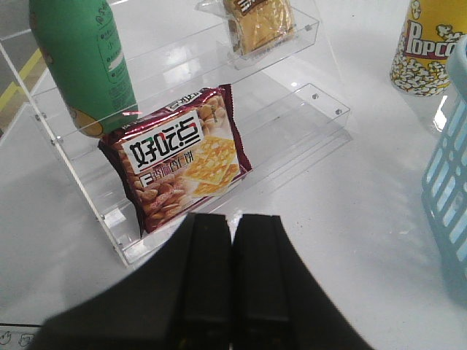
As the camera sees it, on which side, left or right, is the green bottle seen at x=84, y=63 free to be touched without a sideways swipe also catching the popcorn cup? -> Left
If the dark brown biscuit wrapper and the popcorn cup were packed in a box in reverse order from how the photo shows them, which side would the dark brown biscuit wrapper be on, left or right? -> Right
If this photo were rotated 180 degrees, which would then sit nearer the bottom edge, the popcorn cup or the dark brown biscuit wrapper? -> The popcorn cup
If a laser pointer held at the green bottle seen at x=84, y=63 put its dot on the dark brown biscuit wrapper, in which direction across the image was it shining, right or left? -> Right
